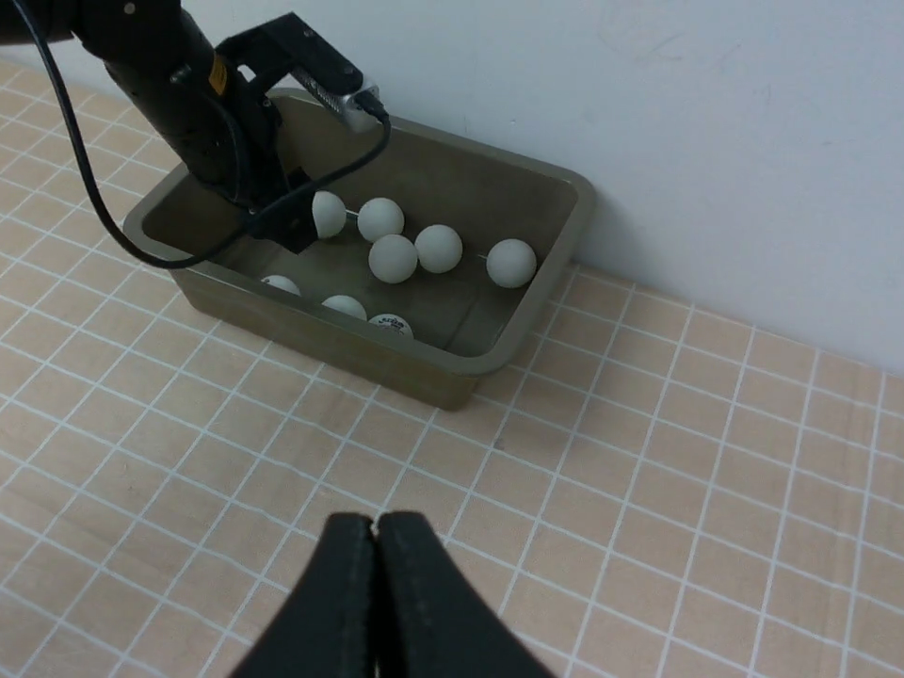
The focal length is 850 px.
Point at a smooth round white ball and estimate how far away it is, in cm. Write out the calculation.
Position in the image: (393, 252)
Edge pixels: (375, 276), (410, 241)
Size in the image = √((410 - 375)² + (276 - 241)²) = 49 px
Actual size ≈ 4.0 cm
Depth = focal length × actual size / size in the image = 850 × 4.0 / 49 = 69.4 cm
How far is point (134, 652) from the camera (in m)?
0.517
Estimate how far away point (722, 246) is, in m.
0.652
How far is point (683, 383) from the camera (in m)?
0.644
